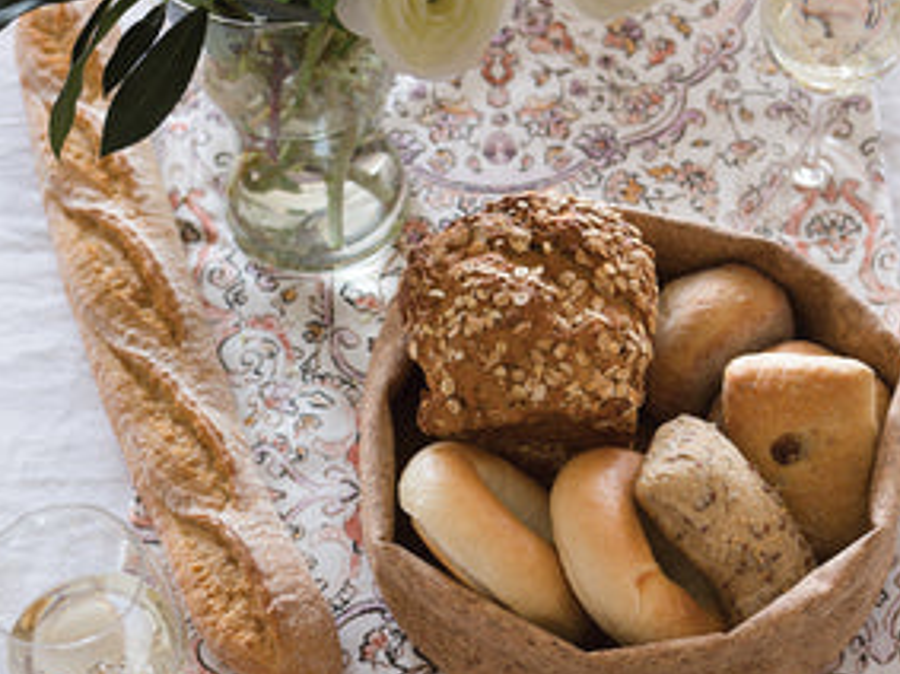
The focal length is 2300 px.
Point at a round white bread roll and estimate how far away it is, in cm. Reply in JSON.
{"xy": [491, 532], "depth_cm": 107.5}
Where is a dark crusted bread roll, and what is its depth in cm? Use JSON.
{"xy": [532, 329], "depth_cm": 109.0}
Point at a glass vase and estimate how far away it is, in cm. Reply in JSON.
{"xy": [303, 144], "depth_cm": 120.8}
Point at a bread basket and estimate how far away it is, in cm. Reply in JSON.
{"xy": [647, 669], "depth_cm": 106.7}
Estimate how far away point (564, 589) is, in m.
1.090
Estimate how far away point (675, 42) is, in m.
1.363
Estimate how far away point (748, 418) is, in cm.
111.4
